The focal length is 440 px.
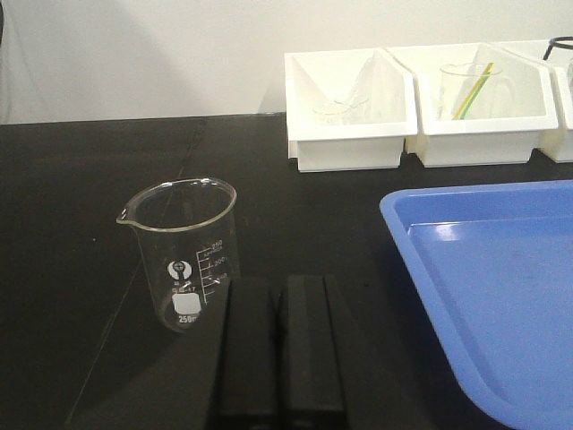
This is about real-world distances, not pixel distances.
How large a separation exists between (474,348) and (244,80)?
599mm

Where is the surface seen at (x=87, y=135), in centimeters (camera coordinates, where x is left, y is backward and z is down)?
(32.0, -74.9, -10.3)

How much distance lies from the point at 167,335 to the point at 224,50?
0.550 meters

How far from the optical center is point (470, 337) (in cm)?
31.6

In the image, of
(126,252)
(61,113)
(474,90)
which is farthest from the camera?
(61,113)

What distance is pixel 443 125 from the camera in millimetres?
521

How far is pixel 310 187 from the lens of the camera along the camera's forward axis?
0.537 meters

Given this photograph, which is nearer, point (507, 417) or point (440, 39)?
point (507, 417)

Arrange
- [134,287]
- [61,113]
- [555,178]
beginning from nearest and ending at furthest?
[134,287]
[555,178]
[61,113]

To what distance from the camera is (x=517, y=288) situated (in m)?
0.359

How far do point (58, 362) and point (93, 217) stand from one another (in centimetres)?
21.2

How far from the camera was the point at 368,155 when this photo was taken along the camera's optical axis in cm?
55.7

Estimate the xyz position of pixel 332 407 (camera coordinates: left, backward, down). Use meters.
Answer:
(-0.009, -0.069, 0.033)

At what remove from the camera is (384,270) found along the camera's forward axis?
1.281 feet

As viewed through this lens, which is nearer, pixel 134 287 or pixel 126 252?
pixel 134 287

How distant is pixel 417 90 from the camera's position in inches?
21.14

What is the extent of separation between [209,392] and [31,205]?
0.549 m

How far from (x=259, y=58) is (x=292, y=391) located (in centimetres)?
74.2

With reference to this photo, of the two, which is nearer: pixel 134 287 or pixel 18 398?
pixel 18 398

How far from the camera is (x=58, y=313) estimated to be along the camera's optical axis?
36.8cm

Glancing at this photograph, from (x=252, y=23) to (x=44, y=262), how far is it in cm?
50.1

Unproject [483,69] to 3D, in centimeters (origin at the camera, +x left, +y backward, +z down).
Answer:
(-25.7, -55.3, -15.9)

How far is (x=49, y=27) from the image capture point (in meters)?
0.744
